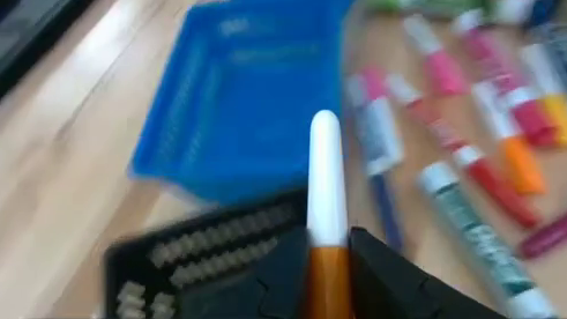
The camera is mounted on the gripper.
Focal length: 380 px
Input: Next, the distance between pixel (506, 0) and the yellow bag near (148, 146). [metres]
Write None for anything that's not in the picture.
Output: None
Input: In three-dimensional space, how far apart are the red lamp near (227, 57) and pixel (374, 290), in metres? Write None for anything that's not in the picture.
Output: None
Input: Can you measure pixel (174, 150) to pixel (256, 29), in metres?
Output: I'd say 0.117 metres.
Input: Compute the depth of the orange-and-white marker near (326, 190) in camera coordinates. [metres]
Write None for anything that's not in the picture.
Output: Somewhere near 0.108 metres.
